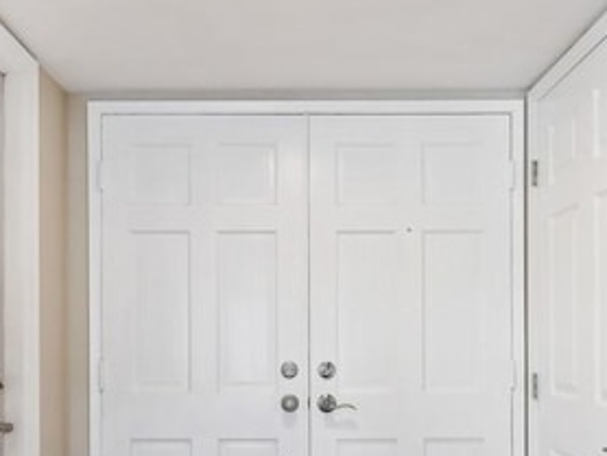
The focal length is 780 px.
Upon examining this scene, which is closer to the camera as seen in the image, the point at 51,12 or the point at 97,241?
the point at 51,12

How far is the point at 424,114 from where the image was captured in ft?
10.0

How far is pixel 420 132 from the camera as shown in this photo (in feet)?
10.0

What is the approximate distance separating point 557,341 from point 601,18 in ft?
3.42

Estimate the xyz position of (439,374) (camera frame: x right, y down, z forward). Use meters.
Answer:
(0.52, 0.57, 2.95)

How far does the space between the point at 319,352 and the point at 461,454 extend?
2.21 feet

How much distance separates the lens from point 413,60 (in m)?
2.72

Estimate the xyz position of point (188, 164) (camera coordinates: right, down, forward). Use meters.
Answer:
(-0.44, -0.24, 3.02)

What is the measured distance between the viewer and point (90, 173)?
118 inches

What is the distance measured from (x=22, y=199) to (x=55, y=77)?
0.54 meters

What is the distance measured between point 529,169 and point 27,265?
6.05 ft

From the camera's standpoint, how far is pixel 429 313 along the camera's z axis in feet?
9.76

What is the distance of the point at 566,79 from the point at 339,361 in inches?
50.0

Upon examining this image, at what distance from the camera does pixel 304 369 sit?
2947 mm

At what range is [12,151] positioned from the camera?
2.60 meters

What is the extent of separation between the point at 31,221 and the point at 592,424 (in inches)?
74.7

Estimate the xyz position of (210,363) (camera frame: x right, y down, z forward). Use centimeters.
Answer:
(-36, 52, 294)

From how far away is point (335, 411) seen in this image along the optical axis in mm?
2921

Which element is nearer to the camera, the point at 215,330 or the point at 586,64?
the point at 586,64

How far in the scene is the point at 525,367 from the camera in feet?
9.63

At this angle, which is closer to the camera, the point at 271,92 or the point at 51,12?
the point at 51,12
